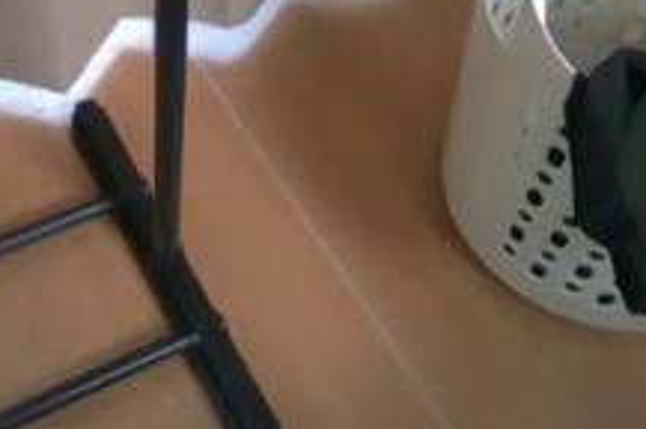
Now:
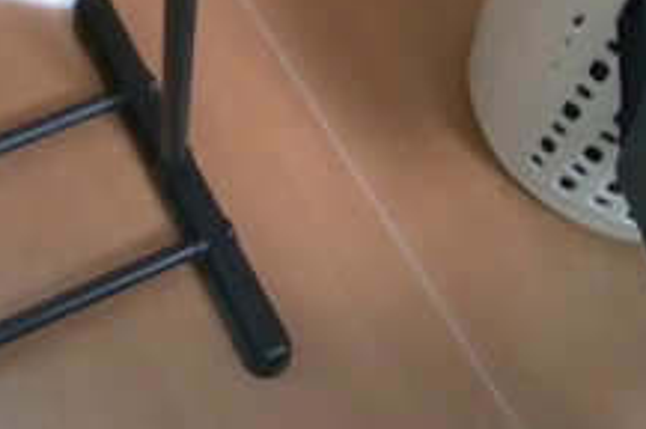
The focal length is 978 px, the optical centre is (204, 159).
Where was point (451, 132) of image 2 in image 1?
[429, 231]
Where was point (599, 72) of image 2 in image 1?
[556, 158]
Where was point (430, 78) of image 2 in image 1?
[407, 180]
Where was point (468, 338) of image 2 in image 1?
[453, 423]
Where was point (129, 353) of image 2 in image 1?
out of view
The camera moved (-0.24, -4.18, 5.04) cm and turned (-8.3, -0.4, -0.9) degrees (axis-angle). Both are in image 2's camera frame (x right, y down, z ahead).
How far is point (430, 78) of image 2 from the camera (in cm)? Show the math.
Same point in image 1: (407, 180)
Lens distortion: small
Corrected for the turn = (407, 180) rotated by (8.3, 0.4, 0.9) degrees = (416, 41)
Shift in y = 41 - 78 = -37 px
Pixels from centre = 41 - 159 = -118 px
Depth = (focal length · move down - pixels from centre · move ahead) / shift = (978 · (-4.18) - (-118) · 5.04) / (-37) = (-4088.04 - (-594.72)) / (-37) = -3493.32 / (-37) = 94.4 cm
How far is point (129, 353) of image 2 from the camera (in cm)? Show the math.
Same point in image 1: out of view, so can't triangulate
Estimated depth ≈ 81.9 cm
